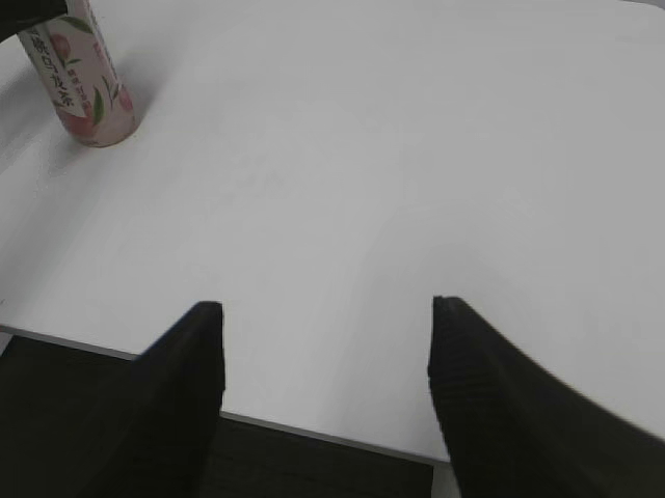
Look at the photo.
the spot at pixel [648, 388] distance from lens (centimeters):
35
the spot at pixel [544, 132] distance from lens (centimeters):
49
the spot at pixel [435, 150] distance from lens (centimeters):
48
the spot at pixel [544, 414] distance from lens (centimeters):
7
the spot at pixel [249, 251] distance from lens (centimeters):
41
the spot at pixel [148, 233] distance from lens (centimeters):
42
